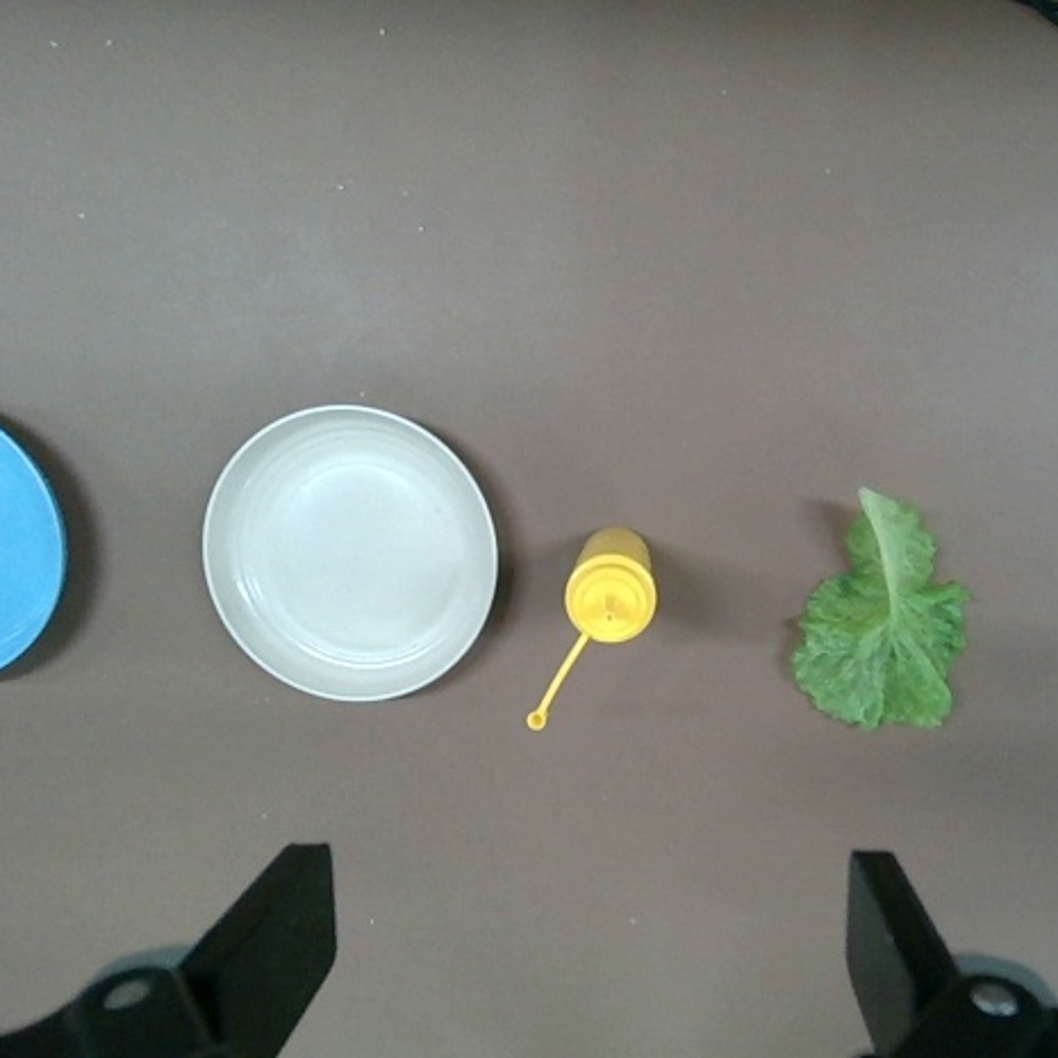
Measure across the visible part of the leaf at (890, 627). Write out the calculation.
True span ≈ 13.7 cm
Edges: (851, 722), (930, 535)
Span in pixels = √((930 − 851)² + (722 − 535)²) = 203 px
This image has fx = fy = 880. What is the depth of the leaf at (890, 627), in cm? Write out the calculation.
Distance = focal length × true span ÷ span in pixels = 880 × 13.7 ÷ 203 = 59.4 cm
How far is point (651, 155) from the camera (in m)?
0.56
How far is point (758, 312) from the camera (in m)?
0.58
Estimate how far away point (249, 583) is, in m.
0.60
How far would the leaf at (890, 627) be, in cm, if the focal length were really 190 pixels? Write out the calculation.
Distance = focal length × true span ÷ span in pixels = 190 × 13.7 ÷ 203 = 12.8 cm
